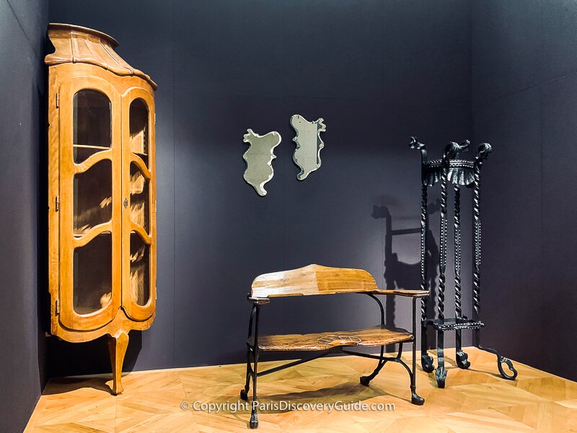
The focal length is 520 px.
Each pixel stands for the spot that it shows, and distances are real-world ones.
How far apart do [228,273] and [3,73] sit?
7.50ft

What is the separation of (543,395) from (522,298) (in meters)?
0.95

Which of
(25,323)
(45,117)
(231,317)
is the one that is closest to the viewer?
(25,323)

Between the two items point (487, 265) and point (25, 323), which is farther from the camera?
point (487, 265)

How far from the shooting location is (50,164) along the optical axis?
128 inches

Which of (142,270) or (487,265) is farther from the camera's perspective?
(487,265)

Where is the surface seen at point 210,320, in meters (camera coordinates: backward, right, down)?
(-4.20, -0.63, 0.84)

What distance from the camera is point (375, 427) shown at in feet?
9.60

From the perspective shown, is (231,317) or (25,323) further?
(231,317)

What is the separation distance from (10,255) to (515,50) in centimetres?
405

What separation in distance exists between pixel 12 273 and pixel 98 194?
0.90 meters

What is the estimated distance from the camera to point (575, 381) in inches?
147

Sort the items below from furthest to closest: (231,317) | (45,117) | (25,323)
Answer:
(231,317) → (45,117) → (25,323)

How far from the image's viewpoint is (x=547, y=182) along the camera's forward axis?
4.04 m

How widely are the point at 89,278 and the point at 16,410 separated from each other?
2.94ft

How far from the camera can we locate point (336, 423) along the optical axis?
2.98m

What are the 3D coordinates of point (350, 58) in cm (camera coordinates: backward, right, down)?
(-458, 54, -138)

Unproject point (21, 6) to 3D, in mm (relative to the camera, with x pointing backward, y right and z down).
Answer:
(-2809, -1432, -1123)

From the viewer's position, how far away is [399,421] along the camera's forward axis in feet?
9.87

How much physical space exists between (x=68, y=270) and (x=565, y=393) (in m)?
3.36

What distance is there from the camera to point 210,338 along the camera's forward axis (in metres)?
4.20

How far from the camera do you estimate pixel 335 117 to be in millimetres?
4535

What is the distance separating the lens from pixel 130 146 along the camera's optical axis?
353cm
